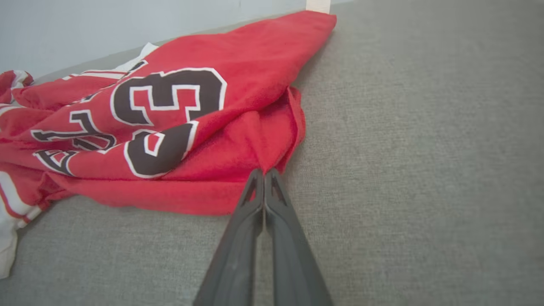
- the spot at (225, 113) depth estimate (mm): 127
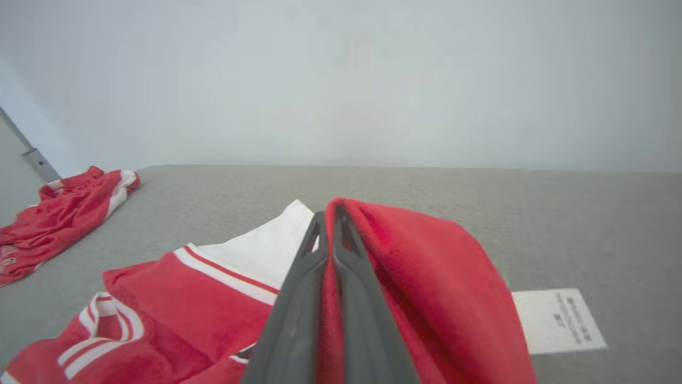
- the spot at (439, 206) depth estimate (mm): 262
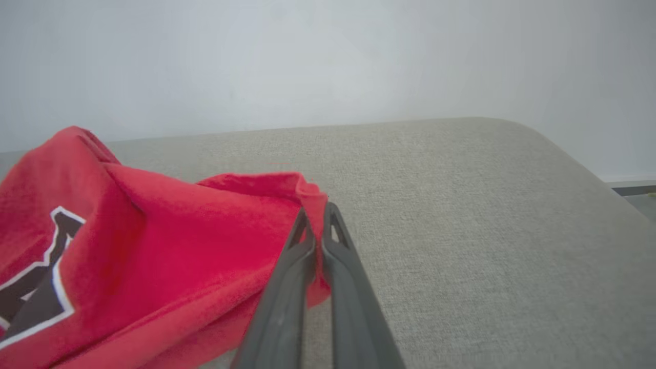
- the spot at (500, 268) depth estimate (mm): 169
